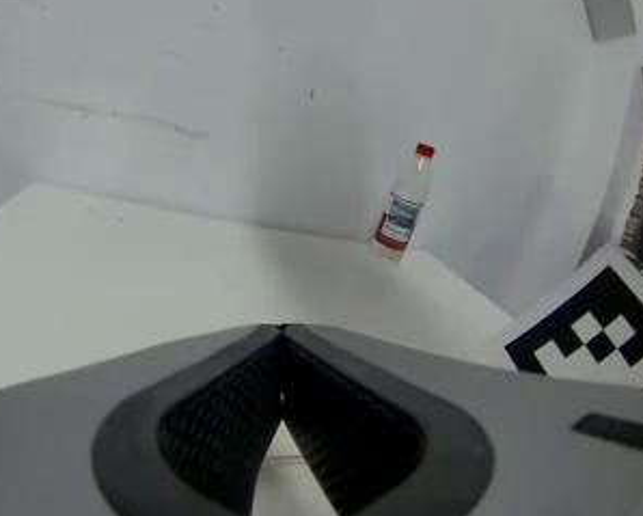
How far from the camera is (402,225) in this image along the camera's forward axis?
59.2 centimetres

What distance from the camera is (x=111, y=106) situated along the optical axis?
418 mm

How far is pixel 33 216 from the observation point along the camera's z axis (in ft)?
1.148

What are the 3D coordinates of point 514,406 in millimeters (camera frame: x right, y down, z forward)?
(43, 36, 71)

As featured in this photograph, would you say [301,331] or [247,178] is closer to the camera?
[301,331]

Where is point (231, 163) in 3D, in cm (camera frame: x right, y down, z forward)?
(-15.6, -16.2, 53.6)

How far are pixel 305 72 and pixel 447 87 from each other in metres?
0.330

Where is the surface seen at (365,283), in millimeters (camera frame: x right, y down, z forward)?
(72, 43, 554)

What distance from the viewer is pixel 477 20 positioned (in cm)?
57.1

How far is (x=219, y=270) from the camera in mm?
438

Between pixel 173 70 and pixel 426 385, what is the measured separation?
541mm

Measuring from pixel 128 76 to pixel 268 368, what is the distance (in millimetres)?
521

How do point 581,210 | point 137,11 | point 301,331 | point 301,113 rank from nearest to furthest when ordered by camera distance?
point 301,331, point 137,11, point 301,113, point 581,210

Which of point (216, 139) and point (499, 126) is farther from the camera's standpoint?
point (499, 126)

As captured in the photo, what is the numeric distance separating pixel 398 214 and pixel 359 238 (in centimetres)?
14.0

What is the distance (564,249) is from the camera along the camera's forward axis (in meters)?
1.093

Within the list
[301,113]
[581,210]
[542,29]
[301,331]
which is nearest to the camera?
[301,331]

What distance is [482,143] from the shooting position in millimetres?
723

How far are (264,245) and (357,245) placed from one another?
0.724 ft

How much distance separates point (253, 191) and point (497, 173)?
2.052 ft

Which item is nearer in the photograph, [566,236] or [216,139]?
[216,139]

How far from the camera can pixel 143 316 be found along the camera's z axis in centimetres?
31.5

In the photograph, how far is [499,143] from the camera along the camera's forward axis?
0.746 meters
